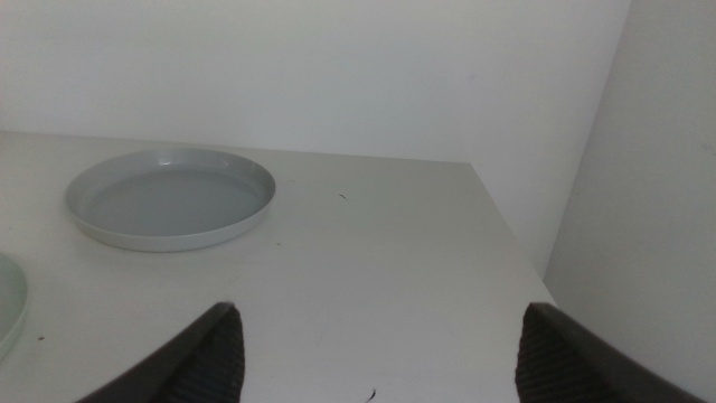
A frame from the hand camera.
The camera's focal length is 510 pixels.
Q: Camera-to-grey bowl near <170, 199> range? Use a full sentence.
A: From the viewpoint of this photo, the grey bowl near <170, 199> is 49.9 cm away.
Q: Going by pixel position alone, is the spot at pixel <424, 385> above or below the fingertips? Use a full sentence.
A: The spot at pixel <424, 385> appears below the fingertips in the image.
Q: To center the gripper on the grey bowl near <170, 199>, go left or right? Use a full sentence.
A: To bring the tool in line with the grey bowl near <170, 199>, nudge it left.
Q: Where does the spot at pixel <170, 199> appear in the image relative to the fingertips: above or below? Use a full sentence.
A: The spot at pixel <170, 199> appears above the fingertips in the image.
